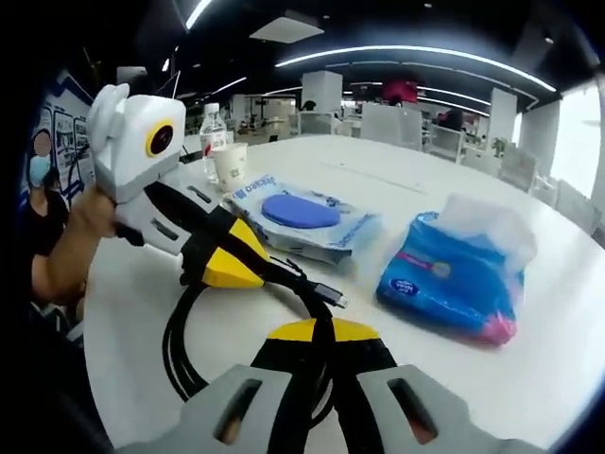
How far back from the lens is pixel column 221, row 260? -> around 13.2 cm
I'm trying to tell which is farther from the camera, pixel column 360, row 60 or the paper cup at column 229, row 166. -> pixel column 360, row 60
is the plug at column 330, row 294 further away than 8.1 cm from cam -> yes
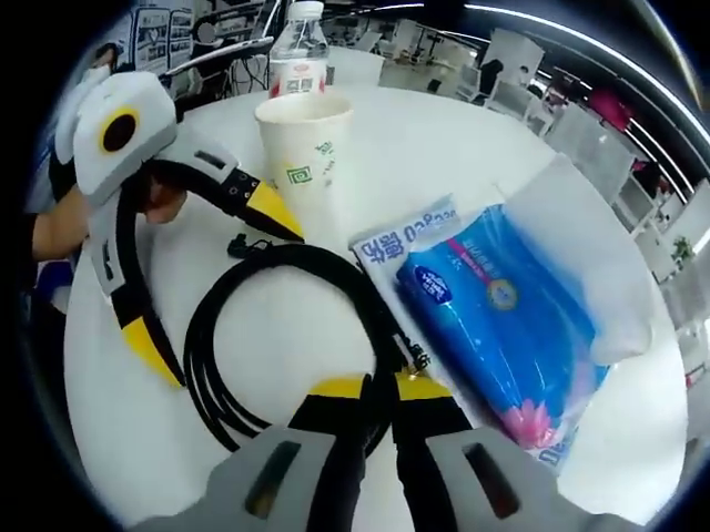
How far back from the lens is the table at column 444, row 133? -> around 34.7 cm
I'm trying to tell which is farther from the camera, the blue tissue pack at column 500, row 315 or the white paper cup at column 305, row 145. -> the white paper cup
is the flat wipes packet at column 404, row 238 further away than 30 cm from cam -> no
